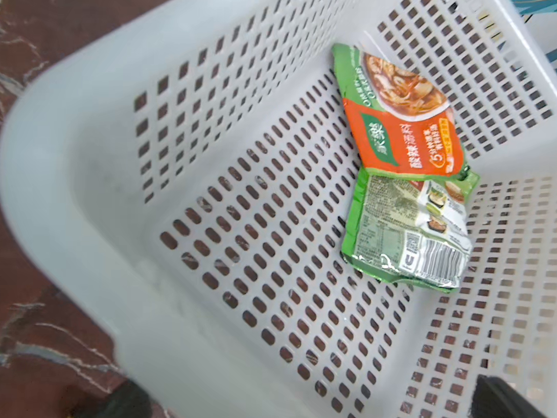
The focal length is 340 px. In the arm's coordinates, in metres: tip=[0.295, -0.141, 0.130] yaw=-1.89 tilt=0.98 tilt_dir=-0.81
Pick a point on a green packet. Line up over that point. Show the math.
Green packet: at (408, 242)
Where the gripper would land: (188, 363)
Gap right in the picture ≈ 0.149 m
Gap up in the picture ≈ 0.076 m
Picture right, in the arm's axes = (cos(yaw), sin(yaw)) = (cos(-1.89), sin(-1.89)) = (-0.314, -0.949)
Picture up, in the arm's axes = (-sin(yaw), cos(yaw)) = (0.949, -0.314)
Move = gap right × picture right + gap up × picture up = 0.149 × (-0.314, -0.949) + 0.076 × (0.949, -0.314) = (0.025, -0.165) m
New position = tip + move = (0.295, -0.141) + (0.025, -0.165) = (0.320, -0.306) m
Length of the move = √(0.025² + (-0.165)²) = 0.167 m
Lined up already (within 0.02 m)? 0.167 ≥ 0.02, so no
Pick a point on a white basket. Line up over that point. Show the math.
White basket: at (180, 157)
Where the gripper would land: (188, 363)
Gap right in the picture ≈ -0.025 m
Gap up in the picture ≈ 0.095 m
Picture right, in the arm's axes = (cos(yaw), sin(yaw)) = (cos(-1.89), sin(-1.89)) = (-0.314, -0.949)
Picture up, in the arm's axes = (-sin(yaw), cos(yaw)) = (0.949, -0.314)
Move = gap right × picture right + gap up × picture up = -0.025 × (-0.314, -0.949) + 0.095 × (0.949, -0.314) = (0.098, -0.006) m
New position = tip + move = (0.295, -0.141) + (0.098, -0.006) = (0.393, -0.147) m
Length of the move = √(0.098² + (-0.006)²) = 0.098 m
Lined up already (within 0.02 m)? 0.098 ≥ 0.02, so no
